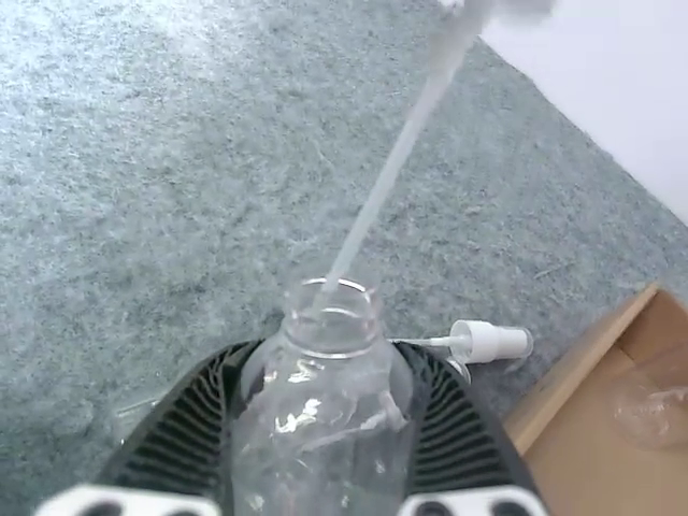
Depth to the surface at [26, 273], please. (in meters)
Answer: It's 0.224 m away.
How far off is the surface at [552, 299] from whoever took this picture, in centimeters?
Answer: I'd say 30.6 cm.
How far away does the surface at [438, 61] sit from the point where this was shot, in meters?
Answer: Somewhere near 0.414 m.
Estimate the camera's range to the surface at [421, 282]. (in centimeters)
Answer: Its depth is about 28.3 cm.
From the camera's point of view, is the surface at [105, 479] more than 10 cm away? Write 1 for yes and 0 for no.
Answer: 0
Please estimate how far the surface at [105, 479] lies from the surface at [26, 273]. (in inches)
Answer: 7.4 in or so.
